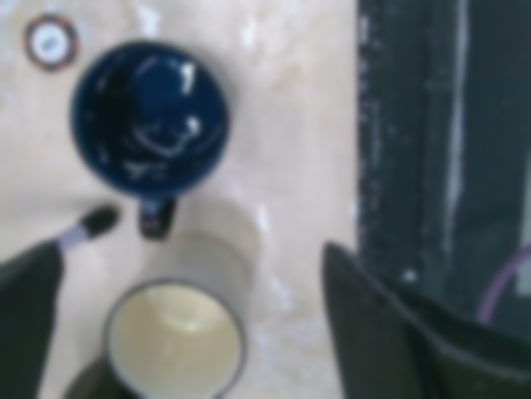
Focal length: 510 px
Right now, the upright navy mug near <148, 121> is 22.5 centimetres from the gripper tips.
